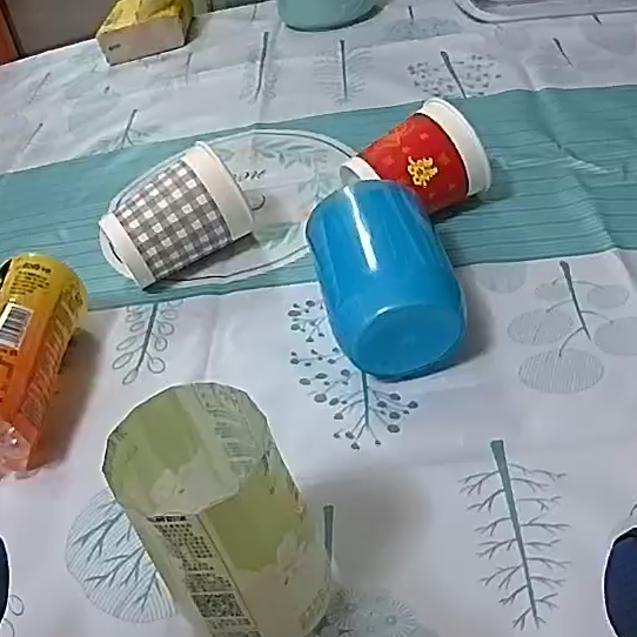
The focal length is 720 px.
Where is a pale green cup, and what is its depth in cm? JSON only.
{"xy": [230, 515], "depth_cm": 22.4}
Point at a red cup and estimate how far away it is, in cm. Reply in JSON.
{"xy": [424, 162], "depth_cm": 44.6}
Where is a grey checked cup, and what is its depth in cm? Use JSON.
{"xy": [180, 223], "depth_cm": 45.8}
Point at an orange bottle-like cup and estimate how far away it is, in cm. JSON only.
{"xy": [13, 364], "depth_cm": 37.5}
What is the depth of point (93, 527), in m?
0.35
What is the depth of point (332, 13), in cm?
77.6
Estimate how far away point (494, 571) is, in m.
0.30
